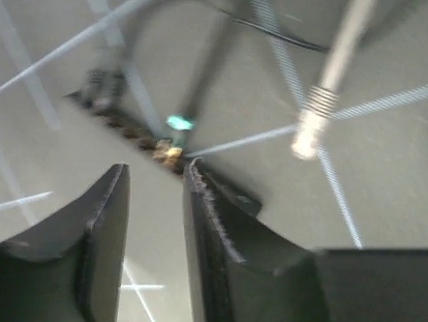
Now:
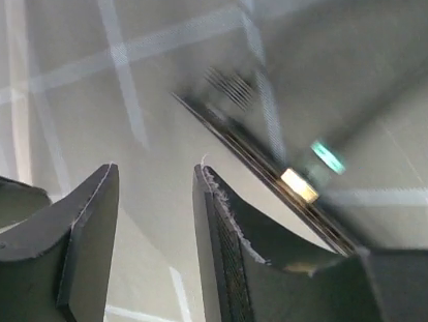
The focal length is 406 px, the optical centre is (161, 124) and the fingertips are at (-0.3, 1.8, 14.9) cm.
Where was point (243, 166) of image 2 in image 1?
[126, 147]
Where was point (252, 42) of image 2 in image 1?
[113, 39]
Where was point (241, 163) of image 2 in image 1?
[122, 142]
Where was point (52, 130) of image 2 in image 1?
out of view
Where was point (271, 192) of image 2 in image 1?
[150, 164]
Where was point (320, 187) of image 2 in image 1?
[183, 145]
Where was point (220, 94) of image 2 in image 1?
[101, 89]
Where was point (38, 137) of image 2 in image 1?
out of view
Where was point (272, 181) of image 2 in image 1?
[149, 154]
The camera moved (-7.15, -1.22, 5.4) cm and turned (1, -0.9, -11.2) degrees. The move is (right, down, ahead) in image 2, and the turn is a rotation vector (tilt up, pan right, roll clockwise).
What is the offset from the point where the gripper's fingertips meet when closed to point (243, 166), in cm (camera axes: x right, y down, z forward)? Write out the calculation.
In image 1: (126, 147)
Lens distortion: small
Without the rotation = (126, 147) rotated by (-1, 0.9, 11.2) degrees = (128, 147)
Shift in x = 128 - 243 = -115 px
Pixels from centre = 128 - 161 = -33 px
Depth = (focal length · move right - pixels from centre · move ahead) / shift = (406 · (-7.15) - (-33) · 5.4) / (-115) = (-2902.9 - (-178.2)) / (-115) = -2724.7 / (-115) = 23.7 cm
Right of the camera = (x - centre x) · depth / focal length = (243 - 161) · 23.7 / 406 = 4.8 cm
Down from the camera = (y - centre y) · depth / focal length = (166 - 124) · 23.7 / 406 = 2.5 cm
Offset = (right, down, depth) - fingertips = (4.8, 2.5, 23.7) - (-0.3, 1.8, 14.9) = (5.1, 0.7, 8.8) cm
Would the fingertips close on that exact spot? no
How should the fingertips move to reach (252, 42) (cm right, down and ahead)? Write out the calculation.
In image 1: (113, 39)
Lens distortion: small
Without the rotation = (113, 39) rotated by (-1, 0.9, 11.2) degrees = (136, 39)
Shift in x = 136 - 252 = -116 px
Pixels from centre = 136 - 161 = -25 px
Depth = (focal length · move right - pixels from centre · move ahead) / shift = (406 · (-7.15) - (-25) · 5.4) / (-116) = (-2902.9 - (-135)) / (-116) = -2767.9 / (-116) = 23.9 cm
Right of the camera = (x - centre x) · depth / focal length = (252 - 161) · 23.9 / 406 = 5.4 cm
Down from the camera = (y - centre y) · depth / focal length = (42 - 124) · 23.9 / 406 = -4.8 cm
Offset = (right, down, depth) - fingertips = (5.4, -4.8, 23.9) - (-0.3, 1.8, 14.9) = (5.7, -6.6, 9.0) cm
Would the fingertips close on that exact spot? no
